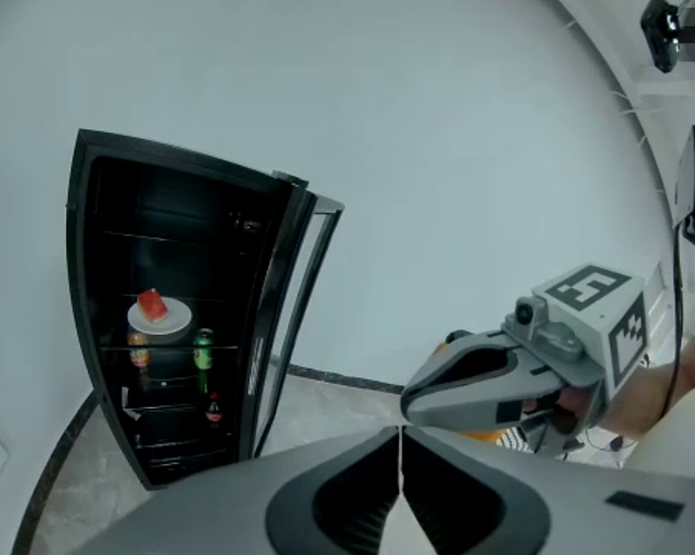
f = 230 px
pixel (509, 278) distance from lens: 46.9 inches
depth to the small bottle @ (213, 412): 25.3 inches
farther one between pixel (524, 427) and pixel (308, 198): pixel (308, 198)
